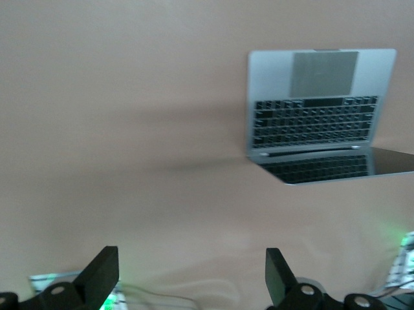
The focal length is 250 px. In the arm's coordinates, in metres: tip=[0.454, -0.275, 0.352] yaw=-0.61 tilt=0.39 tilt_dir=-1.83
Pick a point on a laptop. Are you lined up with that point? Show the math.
Laptop: at (310, 109)
Going straight down, the gripper lands at: (176, 111)
Offset right in the picture ≈ 0.276 m
Offset up in the picture ≈ -0.012 m
Picture right, in the arm's axes = (cos(yaw), sin(yaw)) = (cos(-0.61), sin(-0.61)) = (0.820, -0.573)
Picture up, in the arm's axes = (-sin(yaw), cos(yaw)) = (0.573, 0.820)
Move = offset right × picture right + offset up × picture up = 0.276 × (0.820, -0.573) + (-0.012) × (0.573, 0.820) = (0.219, -0.168) m
New position = tip + move = (0.454, -0.275) + (0.219, -0.168) = (0.673, -0.443) m
Distance to move = √(0.219² + (-0.168)²) = 0.276 m
Lined up (within 0.02 m)? 0.276 ≥ 0.02, so no
